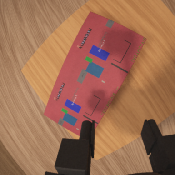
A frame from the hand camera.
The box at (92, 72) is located 118 millimeters from the end effector's fingertips.
